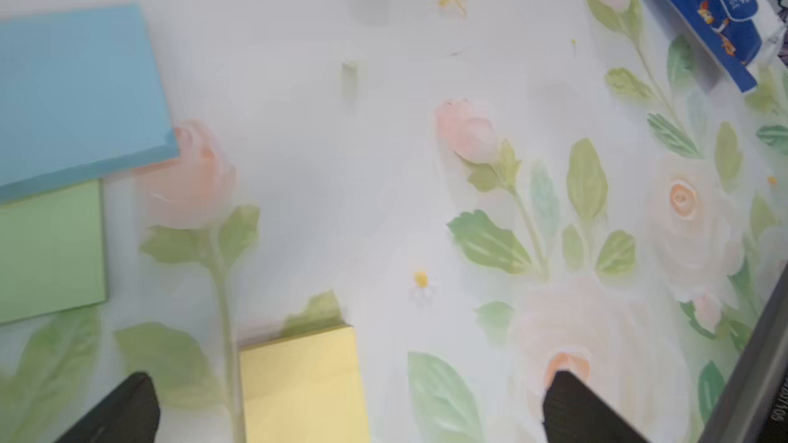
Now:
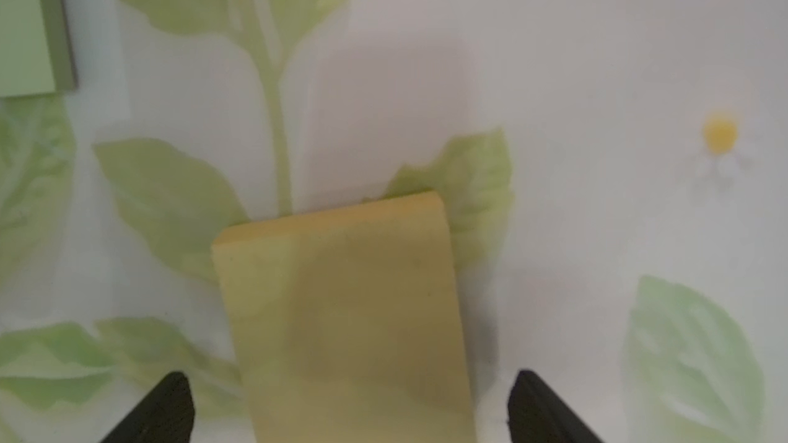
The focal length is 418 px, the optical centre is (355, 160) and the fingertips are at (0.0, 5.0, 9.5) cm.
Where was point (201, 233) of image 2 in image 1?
[180, 375]
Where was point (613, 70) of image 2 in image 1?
[373, 256]
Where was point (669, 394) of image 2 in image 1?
[436, 417]
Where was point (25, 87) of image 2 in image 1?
[82, 300]
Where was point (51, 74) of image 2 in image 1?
[102, 291]
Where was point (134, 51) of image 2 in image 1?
[145, 276]
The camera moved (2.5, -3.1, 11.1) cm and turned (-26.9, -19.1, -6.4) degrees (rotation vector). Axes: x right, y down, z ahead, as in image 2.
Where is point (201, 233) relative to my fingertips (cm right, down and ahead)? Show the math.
In image 1: (180, 375)
Lens distortion: small
Without the rotation = (180, 375) rotated by (26.9, 19.1, 6.4) degrees = (331, 144)
Parallax in x = 331 - 201 = 130 px
Pixels from centre = 331 - 355 = -24 px
Depth = (focal length * move right - pixels from centre * move ahead) / parallax = (418 * 2.5 - (-24) * 11.1) / 130 = (1045 - (-266.4)) / 130 = 1311.4 / 130 = 10.1 cm
Right of the camera = (x - centre x) * depth / focal length = (201 - 355) * 10.1 / 418 = -3.7 cm
Down from the camera = (y - centre y) * depth / focal length = (233 - 160) * 10.1 / 418 = 1.8 cm
Offset = (right, down, depth) - fingertips = (-3.7, 1.8, 10.1) - (0.0, 5.0, 9.5) = (-3.7, -3.2, 0.6) cm
Between the fingers? no
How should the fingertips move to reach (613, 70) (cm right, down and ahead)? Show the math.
In image 1: (373, 256)
Lens distortion: small
Without the rotation = (373, 256) rotated by (26.9, 19.1, 6.4) degrees = (523, 64)
Parallax in x = 523 - 613 = -90 px
Pixels from centre = 523 - 355 = 168 px
Depth = (focal length * move right - pixels from centre * move ahead) / parallax = (418 * 2.5 - 168 * 11.1) / (-90) = (1045 - 1864.8) / (-90) = -819.8 / (-90) = 9.1 cm
Right of the camera ≈ 5.6 cm
Down from the camera ≈ -1.8 cm
Offset = (right, down, depth) - fingertips = (5.6, -1.8, 9.1) - (0.0, 5.0, 9.5) = (5.6, -6.8, -0.4) cm
Between the fingers? no
